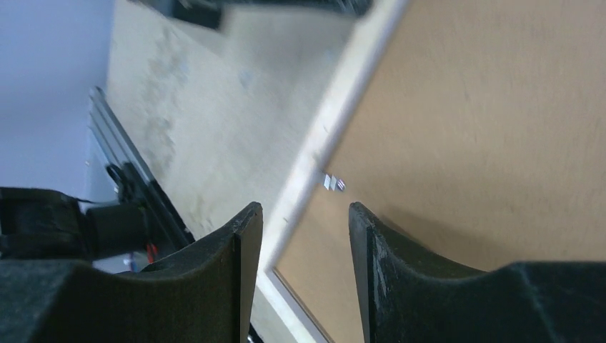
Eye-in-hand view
(1) What's the 3D distance the spot at 406,117 to the spot at 304,211? A rough figure will do.
Solution: 9 cm
(2) Depth-wise, the spot at 493,82 or the spot at 406,117: which comes first?
Solution: The spot at 493,82
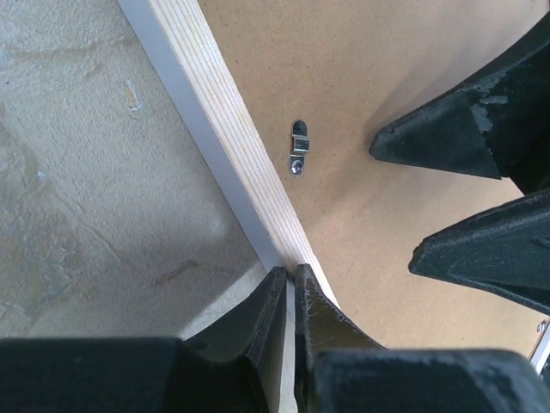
(3) What's the 3D distance the spot at 455,58 to the spot at 452,176? A rough figure will do.
Solution: 7 cm
(4) Depth-wise, the spot at 8,103 or the spot at 221,50: which comes first?
Solution: The spot at 8,103
